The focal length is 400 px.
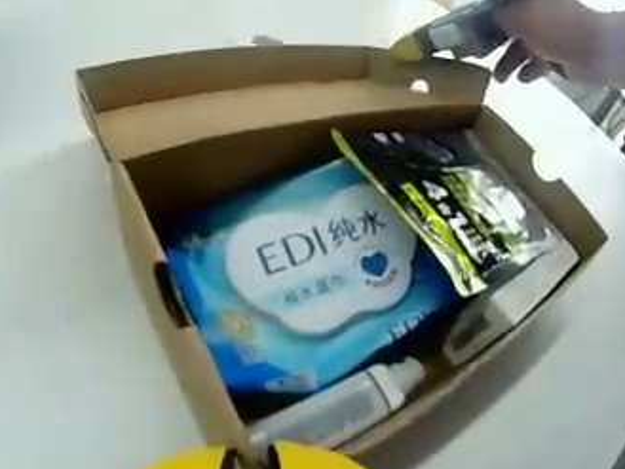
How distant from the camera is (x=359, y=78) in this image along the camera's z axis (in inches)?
15.62

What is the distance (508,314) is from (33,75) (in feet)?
1.640

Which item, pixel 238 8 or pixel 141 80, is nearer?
pixel 141 80

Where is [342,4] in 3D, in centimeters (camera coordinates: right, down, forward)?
(7.4, -45.0, 69.5)

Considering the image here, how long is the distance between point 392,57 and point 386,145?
0.174 meters

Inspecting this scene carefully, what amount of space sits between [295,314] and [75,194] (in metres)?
0.188

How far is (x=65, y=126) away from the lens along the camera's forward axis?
0.303 m

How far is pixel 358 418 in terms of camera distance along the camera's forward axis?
0.587 ft

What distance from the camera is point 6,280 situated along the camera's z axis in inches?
7.92

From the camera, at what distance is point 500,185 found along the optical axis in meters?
0.269

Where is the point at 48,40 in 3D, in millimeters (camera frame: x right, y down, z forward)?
(-340, -274, 408)

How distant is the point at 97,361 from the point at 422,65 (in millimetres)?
365

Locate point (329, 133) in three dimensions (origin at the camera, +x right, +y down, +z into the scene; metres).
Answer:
(0.011, -0.060, 0.236)

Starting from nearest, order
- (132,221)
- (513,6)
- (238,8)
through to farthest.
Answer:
(132,221)
(513,6)
(238,8)

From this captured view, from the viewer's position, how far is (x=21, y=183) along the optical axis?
25.1 centimetres

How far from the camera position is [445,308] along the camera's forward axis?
216mm

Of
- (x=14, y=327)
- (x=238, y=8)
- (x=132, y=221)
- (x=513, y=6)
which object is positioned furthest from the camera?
(x=238, y=8)

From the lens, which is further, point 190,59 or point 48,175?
point 190,59

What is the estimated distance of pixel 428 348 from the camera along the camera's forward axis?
0.244 metres

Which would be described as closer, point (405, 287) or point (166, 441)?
point (166, 441)

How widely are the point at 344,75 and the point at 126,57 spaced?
0.250 m

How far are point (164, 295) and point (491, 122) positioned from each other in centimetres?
29.1

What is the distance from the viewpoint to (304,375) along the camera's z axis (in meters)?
0.191
